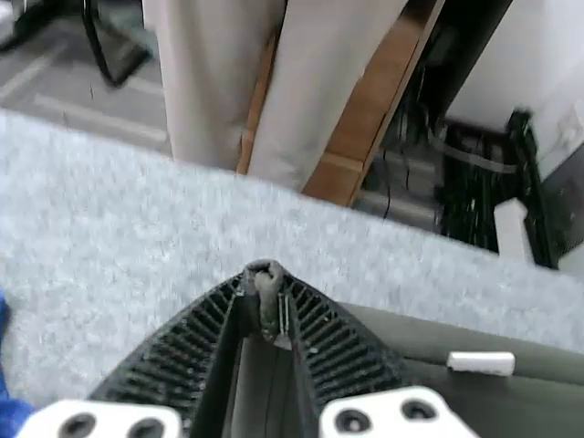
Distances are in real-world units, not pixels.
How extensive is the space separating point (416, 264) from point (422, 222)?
0.846 meters

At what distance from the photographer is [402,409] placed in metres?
0.075

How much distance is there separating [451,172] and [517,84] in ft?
0.935

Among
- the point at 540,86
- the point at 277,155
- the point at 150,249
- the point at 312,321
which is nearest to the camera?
the point at 312,321

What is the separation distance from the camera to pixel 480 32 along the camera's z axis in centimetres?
107.6

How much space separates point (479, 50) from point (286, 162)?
0.728m

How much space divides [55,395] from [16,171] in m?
0.193

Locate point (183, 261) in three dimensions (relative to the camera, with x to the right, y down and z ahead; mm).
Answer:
(-71, 35, 304)

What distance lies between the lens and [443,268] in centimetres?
31.5

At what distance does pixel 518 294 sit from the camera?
305 millimetres

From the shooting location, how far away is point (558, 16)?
38.08 inches

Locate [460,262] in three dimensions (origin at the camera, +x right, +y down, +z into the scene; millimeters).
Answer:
(137, 37, 318)

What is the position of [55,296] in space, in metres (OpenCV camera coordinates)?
(-0.153, 0.056, 0.282)

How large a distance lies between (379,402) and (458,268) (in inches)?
10.52

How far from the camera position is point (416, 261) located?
31.7cm

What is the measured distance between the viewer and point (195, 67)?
0.596 metres

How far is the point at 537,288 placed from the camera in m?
0.309

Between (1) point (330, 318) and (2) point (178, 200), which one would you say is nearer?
(1) point (330, 318)

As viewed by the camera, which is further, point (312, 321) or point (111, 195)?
point (111, 195)

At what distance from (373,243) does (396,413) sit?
25.7cm

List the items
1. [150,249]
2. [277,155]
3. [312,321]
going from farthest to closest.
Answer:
[277,155] > [150,249] > [312,321]

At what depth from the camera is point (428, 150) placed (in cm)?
127.8
